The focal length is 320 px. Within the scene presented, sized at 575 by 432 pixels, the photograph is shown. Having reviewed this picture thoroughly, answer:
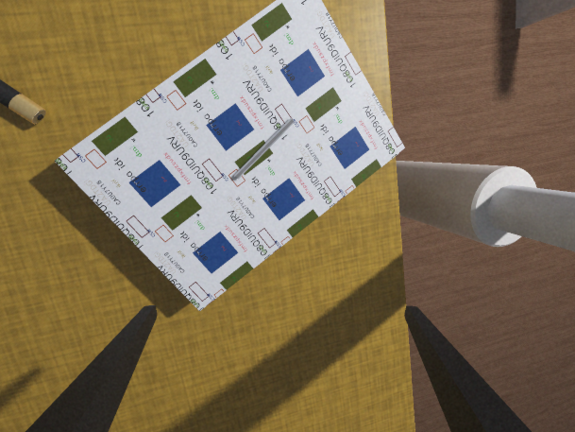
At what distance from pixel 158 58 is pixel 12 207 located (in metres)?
0.168

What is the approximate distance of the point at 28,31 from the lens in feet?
0.779

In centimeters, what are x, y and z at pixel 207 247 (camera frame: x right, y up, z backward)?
(-6.7, -2.6, -26.8)

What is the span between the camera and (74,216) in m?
0.269

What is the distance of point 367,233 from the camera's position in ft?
1.105

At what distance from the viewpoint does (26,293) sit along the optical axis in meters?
0.272

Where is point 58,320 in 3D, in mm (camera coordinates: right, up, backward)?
(-202, -92, -282)

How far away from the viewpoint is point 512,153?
146.5 centimetres

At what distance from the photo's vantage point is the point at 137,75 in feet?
0.851

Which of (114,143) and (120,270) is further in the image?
(120,270)

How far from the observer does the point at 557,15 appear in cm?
137.9

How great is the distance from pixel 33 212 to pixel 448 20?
1536 mm

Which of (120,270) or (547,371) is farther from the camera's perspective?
(547,371)

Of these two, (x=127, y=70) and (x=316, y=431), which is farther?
(x=316, y=431)

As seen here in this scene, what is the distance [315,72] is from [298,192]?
0.327 feet

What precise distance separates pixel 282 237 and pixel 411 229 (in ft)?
4.152

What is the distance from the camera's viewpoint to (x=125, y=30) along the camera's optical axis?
0.825 ft
